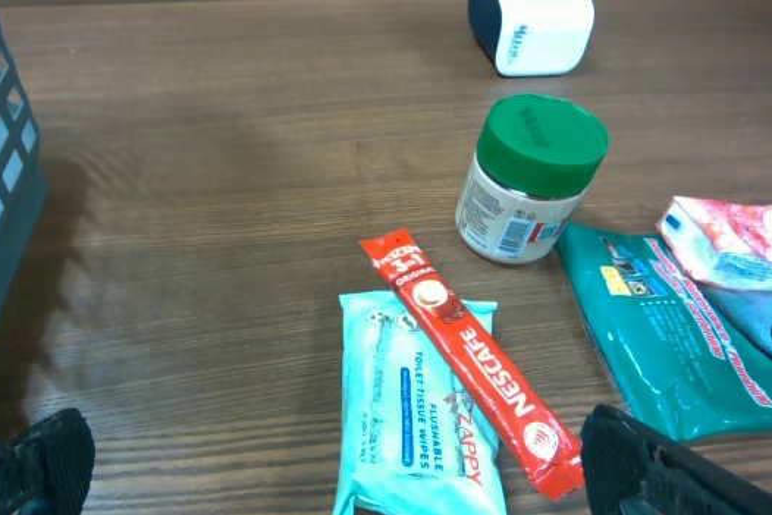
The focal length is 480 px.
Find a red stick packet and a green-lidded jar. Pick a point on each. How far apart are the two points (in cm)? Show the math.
Red stick packet: pixel (545, 446), depth ≈ 19.8 cm
Green-lidded jar: pixel (540, 148), depth ≈ 24.7 cm
Gap across the image ≈ 13.8 cm
Depth gap = 24.7 − 19.8 = 4.9 cm
Total distance = √(gap across the image² + depth gap²) = √(13.8² + 4.9²) = 14.6 cm
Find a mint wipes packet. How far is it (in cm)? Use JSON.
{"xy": [420, 476], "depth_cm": 18.9}
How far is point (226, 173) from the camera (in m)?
0.35
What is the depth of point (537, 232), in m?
0.28
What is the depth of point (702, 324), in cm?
25.8
